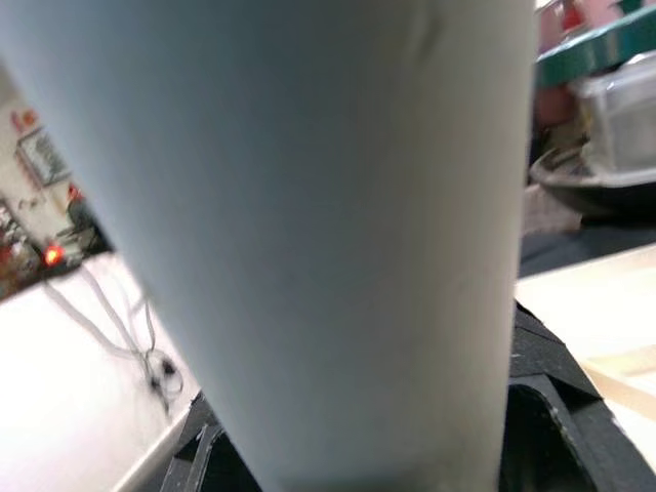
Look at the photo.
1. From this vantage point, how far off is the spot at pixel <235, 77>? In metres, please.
approx. 0.041 metres
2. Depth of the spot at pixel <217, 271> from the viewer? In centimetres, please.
approx. 5.1 centimetres
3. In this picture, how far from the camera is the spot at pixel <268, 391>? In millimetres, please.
approx. 58 millimetres
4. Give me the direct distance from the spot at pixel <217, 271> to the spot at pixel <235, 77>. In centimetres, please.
approx. 2.2 centimetres
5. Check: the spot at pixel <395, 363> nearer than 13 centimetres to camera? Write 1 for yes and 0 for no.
1
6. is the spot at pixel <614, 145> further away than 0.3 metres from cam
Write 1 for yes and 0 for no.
1
